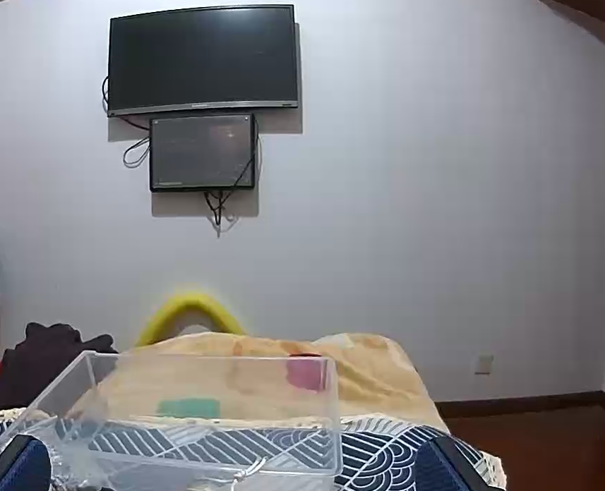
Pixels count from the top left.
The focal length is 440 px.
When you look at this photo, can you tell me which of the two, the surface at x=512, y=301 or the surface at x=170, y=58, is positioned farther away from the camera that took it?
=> the surface at x=512, y=301
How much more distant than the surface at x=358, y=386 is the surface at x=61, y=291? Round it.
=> about 79 centimetres
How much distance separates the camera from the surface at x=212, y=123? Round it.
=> about 156 centimetres
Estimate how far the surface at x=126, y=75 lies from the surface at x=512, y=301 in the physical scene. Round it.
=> about 186 centimetres
